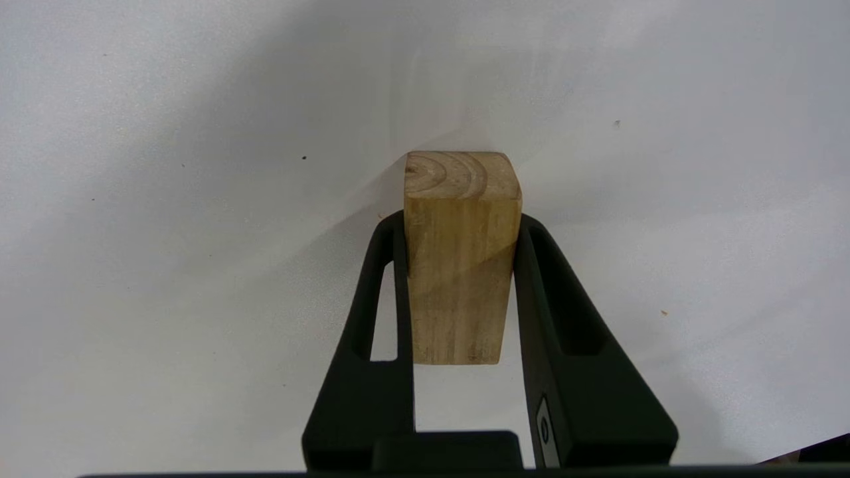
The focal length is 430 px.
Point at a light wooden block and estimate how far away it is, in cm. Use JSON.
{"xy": [461, 184], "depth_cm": 10.5}
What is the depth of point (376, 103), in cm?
11.9
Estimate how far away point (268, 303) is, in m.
0.16
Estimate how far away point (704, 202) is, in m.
0.15
